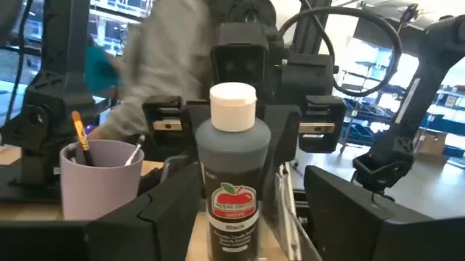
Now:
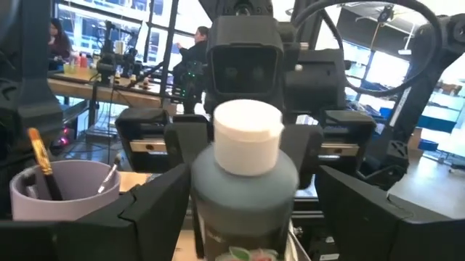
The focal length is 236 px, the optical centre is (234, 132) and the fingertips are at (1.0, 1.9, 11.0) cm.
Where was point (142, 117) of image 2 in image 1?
[162, 101]
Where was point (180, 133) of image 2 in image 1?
[191, 113]
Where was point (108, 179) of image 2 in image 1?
[133, 155]
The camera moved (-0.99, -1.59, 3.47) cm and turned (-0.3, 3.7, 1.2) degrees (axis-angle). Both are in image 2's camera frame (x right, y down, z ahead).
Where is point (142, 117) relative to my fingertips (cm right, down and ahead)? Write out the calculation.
In image 1: (162, 101)
Lens distortion: small
Corrected for the turn = (162, 101) rotated by (0.3, -3.7, -1.2) degrees = (144, 101)
Parallax in y = 101 - 117 = -16 px
Pixels from centre = 101 - 132 = -31 px
Depth = (focal length * move down - pixels from centre * move ahead) / parallax = (236 * (-1.59) - (-31) * 3.47) / (-16) = (-375.24 - (-107.57)) / (-16) = -267.67 / (-16) = 16.7 cm
Right of the camera = (x - centre x) * depth / focal length = (142 - 234) * 16.7 / 236 = -6.5 cm
Down from the camera = (y - centre y) * depth / focal length = (117 - 132) * 16.7 / 236 = -1.1 cm
Offset = (right, down, depth) - fingertips = (-6.5, -1.1, 16.7) - (1.0, 1.9, 11.0) = (-7.5, -3.0, 5.7) cm
Between the fingers? no
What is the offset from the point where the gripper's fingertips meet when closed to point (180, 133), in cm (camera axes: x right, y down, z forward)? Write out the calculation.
In image 1: (191, 113)
Lens distortion: small
Corrected for the turn = (191, 113) rotated by (0.3, -3.7, -1.2) degrees = (175, 113)
Parallax in y = 113 - 133 = -20 px
Pixels from centre = 113 - 132 = -19 px
Depth = (focal length * move down - pixels from centre * move ahead) / parallax = (236 * (-1.59) - (-19) * 3.47) / (-20) = (-375.24 - (-65.93)) / (-20) = -309.31 / (-20) = 15.5 cm
Right of the camera = (x - centre x) * depth / focal length = (180 - 234) * 15.5 / 236 = -3.5 cm
Down from the camera = (y - centre y) * depth / focal length = (133 - 132) * 15.5 / 236 = 0.1 cm
Offset = (right, down, depth) - fingertips = (-3.5, 0.1, 15.5) - (1.0, 1.9, 11.0) = (-4.5, -1.8, 4.5) cm
Between the fingers? no
